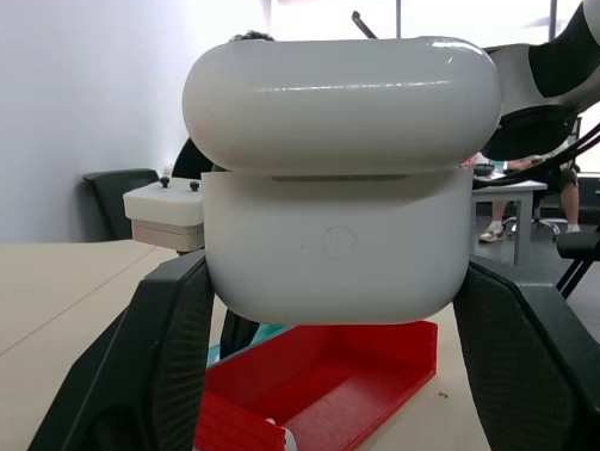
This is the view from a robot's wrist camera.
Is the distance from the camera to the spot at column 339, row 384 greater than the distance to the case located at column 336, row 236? yes
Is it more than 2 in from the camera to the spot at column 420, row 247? yes
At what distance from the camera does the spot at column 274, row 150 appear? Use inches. Roughly 2.9 in.
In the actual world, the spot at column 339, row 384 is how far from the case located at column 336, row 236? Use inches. Looks like 9.9 in.
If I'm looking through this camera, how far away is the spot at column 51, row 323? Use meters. I'd estimate 0.461 m.
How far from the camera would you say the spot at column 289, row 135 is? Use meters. About 0.072 m from the camera.
